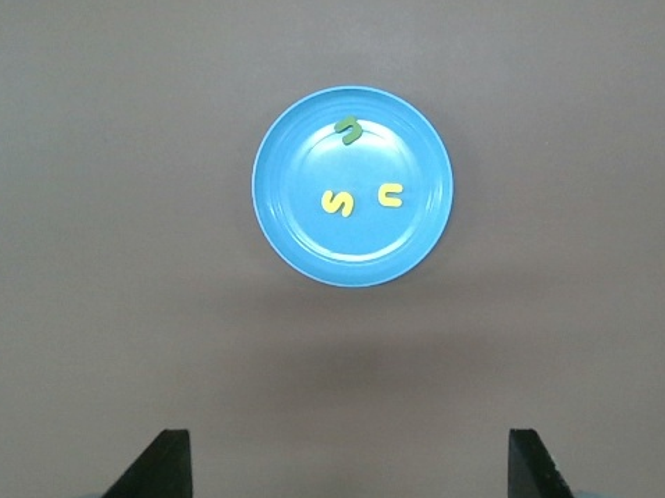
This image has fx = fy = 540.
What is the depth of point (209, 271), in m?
0.565
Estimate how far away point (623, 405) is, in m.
0.588
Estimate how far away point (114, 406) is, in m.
0.585
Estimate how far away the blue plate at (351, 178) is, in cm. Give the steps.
Actual size ~ 19.8 cm
Edges: (252, 186), (452, 186)
Size in the image = 452 - 252 = 200 px
Distance = focal length * actual size / size in the image = 540 * 19.8 / 200 = 53.5 cm
